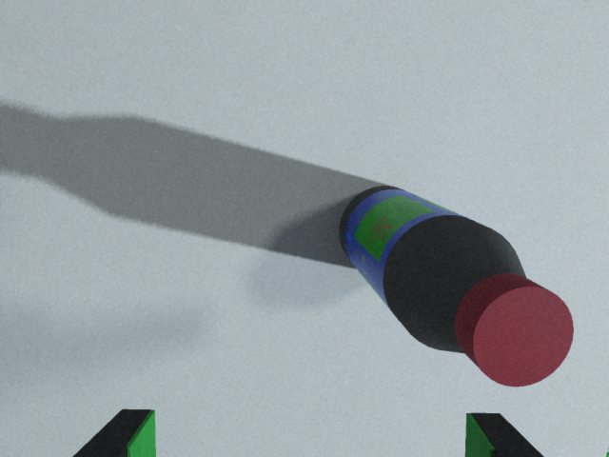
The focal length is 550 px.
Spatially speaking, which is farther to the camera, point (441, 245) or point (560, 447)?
point (560, 447)

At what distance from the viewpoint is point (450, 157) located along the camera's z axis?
0.293 metres

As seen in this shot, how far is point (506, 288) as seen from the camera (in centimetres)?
15.3

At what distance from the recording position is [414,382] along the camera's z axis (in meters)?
0.317

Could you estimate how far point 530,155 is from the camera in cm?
29.8

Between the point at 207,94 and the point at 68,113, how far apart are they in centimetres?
6.7

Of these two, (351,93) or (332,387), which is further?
(332,387)

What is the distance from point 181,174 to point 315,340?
11.5 cm

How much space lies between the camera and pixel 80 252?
0.277 m

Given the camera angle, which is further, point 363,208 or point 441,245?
point 363,208

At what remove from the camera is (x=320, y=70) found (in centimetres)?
27.5

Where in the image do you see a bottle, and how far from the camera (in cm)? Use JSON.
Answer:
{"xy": [456, 285], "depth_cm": 17.1}

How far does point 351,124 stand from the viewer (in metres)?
0.282

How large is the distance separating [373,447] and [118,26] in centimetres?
26.6

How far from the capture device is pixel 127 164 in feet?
0.891

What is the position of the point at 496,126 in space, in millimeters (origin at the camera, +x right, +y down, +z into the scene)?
(102, -54, 292)

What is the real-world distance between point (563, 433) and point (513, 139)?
0.609 feet

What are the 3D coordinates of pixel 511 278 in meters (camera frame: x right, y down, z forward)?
(0.060, 0.014, 0.159)
